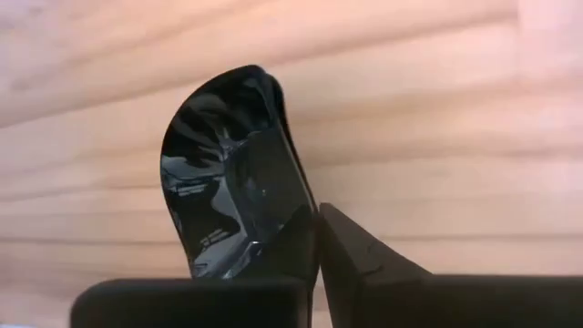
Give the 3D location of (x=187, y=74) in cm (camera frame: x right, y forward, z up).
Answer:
(-5.5, 15.9, 4.9)

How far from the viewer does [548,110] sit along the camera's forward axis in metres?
0.11

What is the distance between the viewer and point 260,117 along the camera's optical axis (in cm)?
12.0

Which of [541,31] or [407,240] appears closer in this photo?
[541,31]

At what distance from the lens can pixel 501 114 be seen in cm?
11.4

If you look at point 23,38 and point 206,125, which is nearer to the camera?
point 206,125

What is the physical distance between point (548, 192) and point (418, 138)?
5.1 centimetres

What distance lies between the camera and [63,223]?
0.22 metres

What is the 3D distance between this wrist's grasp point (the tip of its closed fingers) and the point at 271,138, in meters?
0.04

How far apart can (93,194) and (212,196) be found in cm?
12.0

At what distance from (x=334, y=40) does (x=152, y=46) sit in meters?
0.10

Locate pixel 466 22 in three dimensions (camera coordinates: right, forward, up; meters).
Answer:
(0.068, 0.112, 0.055)

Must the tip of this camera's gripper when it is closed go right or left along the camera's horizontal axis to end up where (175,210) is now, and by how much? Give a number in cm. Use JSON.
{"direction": "left", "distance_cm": 6.4}

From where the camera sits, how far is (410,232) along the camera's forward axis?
13.4cm

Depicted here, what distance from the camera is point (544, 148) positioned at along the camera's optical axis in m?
0.11

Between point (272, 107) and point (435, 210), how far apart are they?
8.3 centimetres

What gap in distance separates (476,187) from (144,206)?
18.3cm

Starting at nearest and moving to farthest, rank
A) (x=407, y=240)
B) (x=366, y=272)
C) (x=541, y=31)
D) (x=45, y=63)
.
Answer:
(x=366, y=272)
(x=541, y=31)
(x=407, y=240)
(x=45, y=63)

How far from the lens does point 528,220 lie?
11.7cm

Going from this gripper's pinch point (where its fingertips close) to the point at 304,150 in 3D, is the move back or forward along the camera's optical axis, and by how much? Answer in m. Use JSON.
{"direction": "forward", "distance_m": 0.035}

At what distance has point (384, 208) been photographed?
13.5cm

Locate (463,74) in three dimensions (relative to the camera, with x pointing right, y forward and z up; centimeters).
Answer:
(6.9, 11.5, 3.6)

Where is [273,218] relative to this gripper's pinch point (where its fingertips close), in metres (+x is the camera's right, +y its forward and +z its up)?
(-0.017, 0.016, -0.003)

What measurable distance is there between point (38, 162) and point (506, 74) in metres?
0.29

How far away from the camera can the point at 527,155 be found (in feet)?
0.37

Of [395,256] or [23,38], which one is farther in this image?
[23,38]

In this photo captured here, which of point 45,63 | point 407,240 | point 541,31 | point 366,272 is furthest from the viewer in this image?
point 45,63
